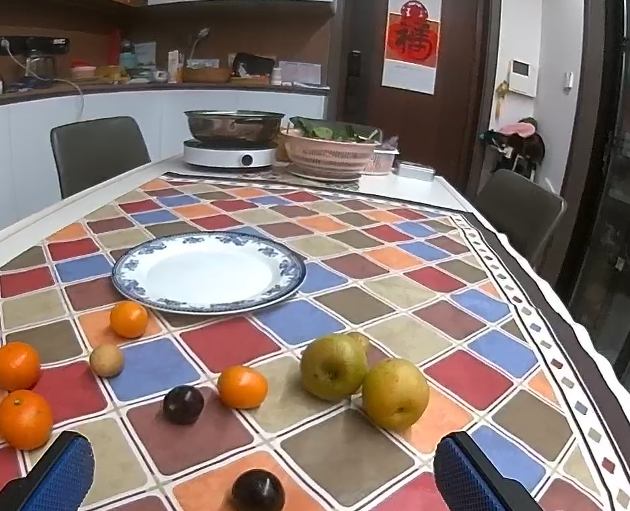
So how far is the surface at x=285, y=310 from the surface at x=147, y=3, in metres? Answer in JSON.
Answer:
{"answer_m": 2.296}
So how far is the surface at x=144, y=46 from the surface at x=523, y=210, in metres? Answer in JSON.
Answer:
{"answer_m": 2.374}
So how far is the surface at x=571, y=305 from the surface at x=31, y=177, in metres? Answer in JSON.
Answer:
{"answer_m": 2.410}
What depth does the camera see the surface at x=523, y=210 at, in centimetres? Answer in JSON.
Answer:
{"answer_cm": 85.6}
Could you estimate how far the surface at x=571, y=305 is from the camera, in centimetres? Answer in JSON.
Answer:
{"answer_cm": 182.4}
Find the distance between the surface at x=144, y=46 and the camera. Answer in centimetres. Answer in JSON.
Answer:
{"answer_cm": 222.4}
